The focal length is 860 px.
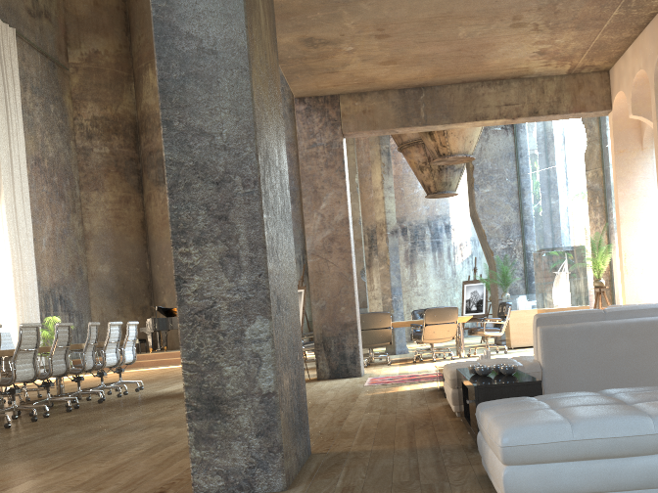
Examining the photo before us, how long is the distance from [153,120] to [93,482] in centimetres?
2286

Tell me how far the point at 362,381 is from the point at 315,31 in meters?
4.18

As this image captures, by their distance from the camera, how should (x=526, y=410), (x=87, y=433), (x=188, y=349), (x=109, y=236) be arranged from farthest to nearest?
(x=109, y=236), (x=87, y=433), (x=188, y=349), (x=526, y=410)

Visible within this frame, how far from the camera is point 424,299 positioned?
25.0 m

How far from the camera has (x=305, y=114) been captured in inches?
471

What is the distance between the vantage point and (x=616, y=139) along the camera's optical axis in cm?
1164

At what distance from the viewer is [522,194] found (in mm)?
26525

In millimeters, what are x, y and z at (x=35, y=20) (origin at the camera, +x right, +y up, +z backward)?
(-7853, 6025, -24531)

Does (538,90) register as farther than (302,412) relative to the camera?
Yes

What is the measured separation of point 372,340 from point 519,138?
15.7 metres

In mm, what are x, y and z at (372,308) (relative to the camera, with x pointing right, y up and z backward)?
(1289, -1841, -25354)

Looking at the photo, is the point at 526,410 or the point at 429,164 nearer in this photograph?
the point at 526,410

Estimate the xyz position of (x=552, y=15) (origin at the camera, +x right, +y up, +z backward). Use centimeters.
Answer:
(239, 245, -935)

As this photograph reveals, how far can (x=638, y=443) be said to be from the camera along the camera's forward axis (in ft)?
9.60

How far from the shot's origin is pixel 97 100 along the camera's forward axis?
26905mm

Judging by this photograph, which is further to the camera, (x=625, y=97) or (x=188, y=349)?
(x=625, y=97)

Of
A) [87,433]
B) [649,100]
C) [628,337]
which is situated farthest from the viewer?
[649,100]

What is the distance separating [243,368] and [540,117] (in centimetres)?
872

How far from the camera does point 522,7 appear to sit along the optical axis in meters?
9.06

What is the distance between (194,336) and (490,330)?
10.8m

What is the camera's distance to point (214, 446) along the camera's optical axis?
4028 mm

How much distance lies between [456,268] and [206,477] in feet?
71.4

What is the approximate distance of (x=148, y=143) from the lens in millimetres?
26912
